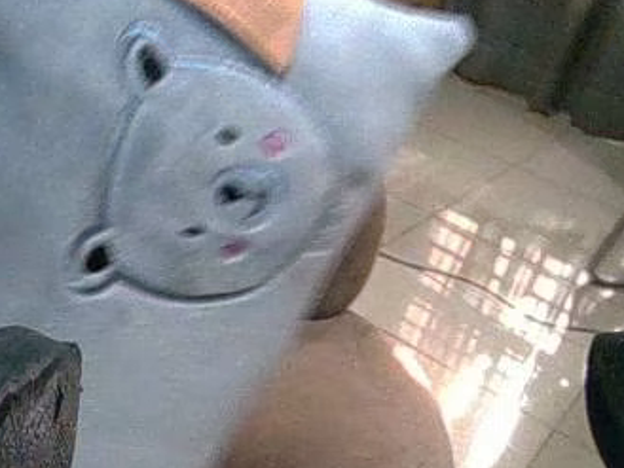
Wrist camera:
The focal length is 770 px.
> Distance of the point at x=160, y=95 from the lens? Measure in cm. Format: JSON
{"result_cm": 24.1}
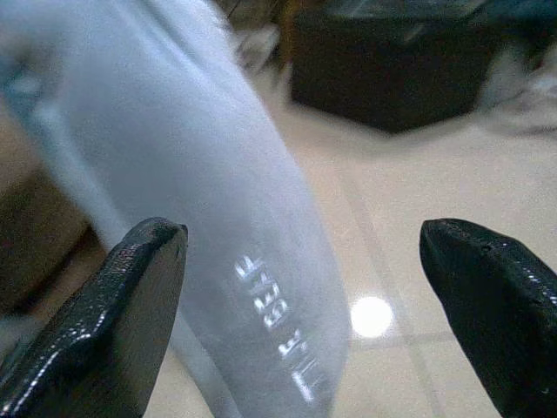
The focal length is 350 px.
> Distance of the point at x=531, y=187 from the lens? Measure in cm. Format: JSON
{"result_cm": 83.2}
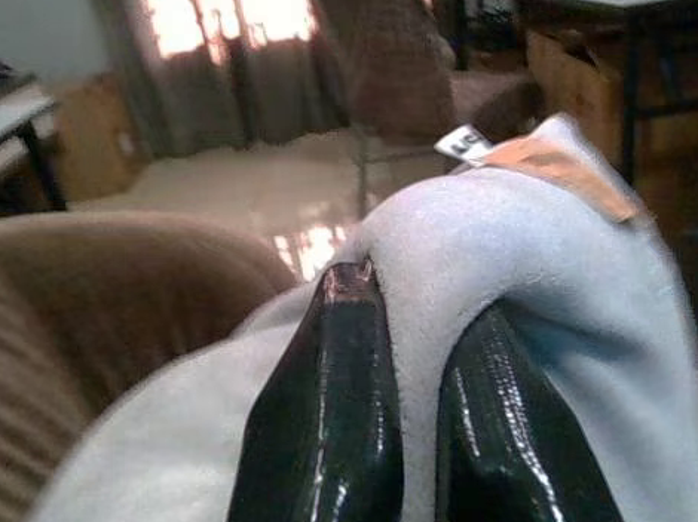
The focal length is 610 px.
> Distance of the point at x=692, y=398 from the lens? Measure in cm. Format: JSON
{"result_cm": 11.8}
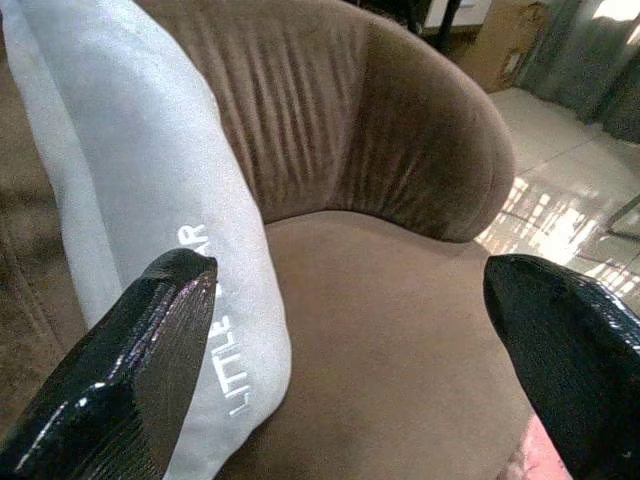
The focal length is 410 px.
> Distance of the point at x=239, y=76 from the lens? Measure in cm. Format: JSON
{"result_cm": 57.9}
